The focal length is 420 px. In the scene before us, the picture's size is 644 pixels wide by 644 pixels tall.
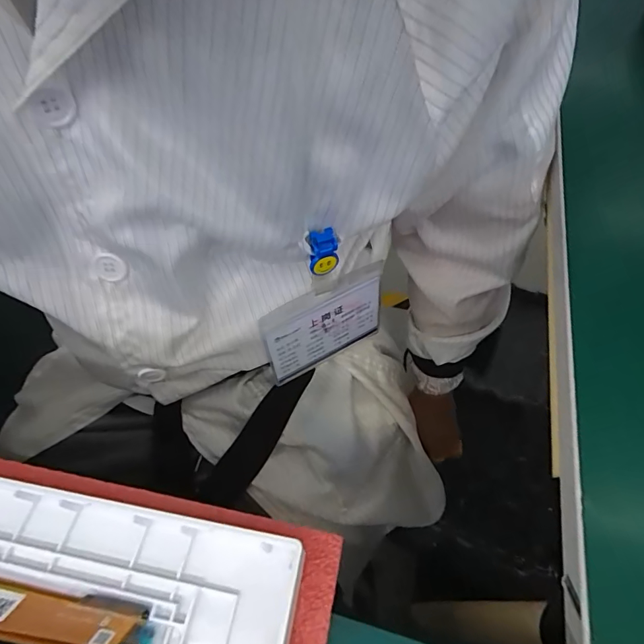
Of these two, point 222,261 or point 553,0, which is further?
point 222,261

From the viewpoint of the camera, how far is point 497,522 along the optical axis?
56.9 cm

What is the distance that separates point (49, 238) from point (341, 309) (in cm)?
19.0

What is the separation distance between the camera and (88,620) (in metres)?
0.141

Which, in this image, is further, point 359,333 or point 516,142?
point 359,333

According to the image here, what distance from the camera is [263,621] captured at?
0.147 metres

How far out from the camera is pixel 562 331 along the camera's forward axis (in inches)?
9.20

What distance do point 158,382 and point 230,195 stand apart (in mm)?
172

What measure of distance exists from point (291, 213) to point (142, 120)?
84 millimetres

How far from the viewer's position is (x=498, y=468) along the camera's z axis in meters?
0.613

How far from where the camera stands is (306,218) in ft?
0.787

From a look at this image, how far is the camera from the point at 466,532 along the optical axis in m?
0.552

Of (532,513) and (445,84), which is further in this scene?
(532,513)

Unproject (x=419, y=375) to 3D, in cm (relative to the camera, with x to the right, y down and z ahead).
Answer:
(11.6, 6.3, 50.2)

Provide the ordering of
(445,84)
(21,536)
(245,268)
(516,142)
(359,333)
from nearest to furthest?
(21,536), (445,84), (516,142), (245,268), (359,333)

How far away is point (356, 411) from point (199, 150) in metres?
0.247

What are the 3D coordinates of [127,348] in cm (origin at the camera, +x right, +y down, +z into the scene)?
(-13.2, 1.8, 28.8)

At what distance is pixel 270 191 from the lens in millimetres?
225

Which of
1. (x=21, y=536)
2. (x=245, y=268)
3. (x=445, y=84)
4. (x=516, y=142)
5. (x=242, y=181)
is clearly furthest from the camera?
(x=245, y=268)

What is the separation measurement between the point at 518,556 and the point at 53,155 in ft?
2.095

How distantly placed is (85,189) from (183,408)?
193 millimetres

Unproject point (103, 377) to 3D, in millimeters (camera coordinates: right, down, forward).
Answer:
(-180, 46, 349)

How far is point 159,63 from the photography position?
18.8 cm
